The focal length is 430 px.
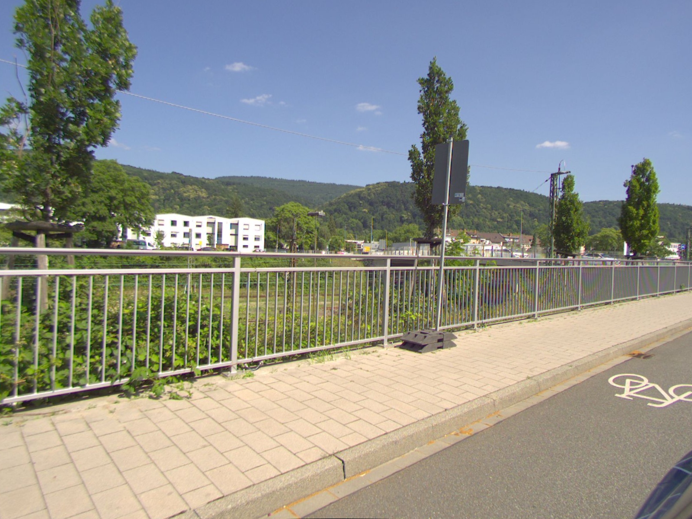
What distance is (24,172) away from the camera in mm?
4484

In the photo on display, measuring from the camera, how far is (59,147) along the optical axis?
4.74m

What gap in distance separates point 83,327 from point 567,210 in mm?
13921

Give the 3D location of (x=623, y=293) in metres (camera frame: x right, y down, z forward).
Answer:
(8.66, 1.03, 13.47)

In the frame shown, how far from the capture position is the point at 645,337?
7.70 m

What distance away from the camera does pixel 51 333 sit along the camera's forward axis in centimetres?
451

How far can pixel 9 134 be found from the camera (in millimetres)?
4712

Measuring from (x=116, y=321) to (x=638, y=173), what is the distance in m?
21.2

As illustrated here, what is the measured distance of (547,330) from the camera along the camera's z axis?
312 inches

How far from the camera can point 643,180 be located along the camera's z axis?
18514mm

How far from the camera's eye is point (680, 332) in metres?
8.90

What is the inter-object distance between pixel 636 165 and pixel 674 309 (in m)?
9.54

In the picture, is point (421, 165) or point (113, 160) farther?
point (113, 160)

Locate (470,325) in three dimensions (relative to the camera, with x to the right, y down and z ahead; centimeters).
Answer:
(248, 125, 859)

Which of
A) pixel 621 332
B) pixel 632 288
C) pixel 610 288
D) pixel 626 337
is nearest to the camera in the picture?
pixel 626 337

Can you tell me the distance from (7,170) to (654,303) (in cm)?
1572

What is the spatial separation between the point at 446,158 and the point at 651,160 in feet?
54.9

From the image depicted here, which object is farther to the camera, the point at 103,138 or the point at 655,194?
the point at 655,194

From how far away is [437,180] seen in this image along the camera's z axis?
662 cm

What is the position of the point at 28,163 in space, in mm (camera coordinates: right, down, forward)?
(-3392, -991, 4541)

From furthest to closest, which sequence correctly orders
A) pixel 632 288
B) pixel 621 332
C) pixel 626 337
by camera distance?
pixel 632 288
pixel 621 332
pixel 626 337

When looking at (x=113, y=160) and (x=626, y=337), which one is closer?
(x=626, y=337)

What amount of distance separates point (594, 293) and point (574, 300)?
1.32 metres
